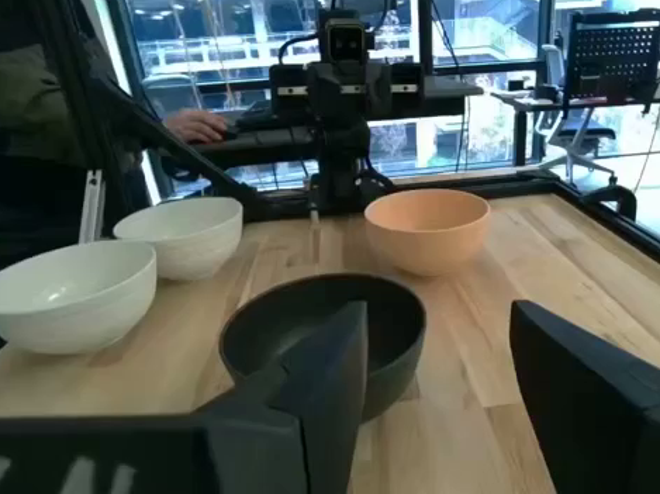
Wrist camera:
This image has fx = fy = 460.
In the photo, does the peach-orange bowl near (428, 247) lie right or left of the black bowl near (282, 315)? right
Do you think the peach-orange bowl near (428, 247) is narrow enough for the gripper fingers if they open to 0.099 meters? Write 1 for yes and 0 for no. 0
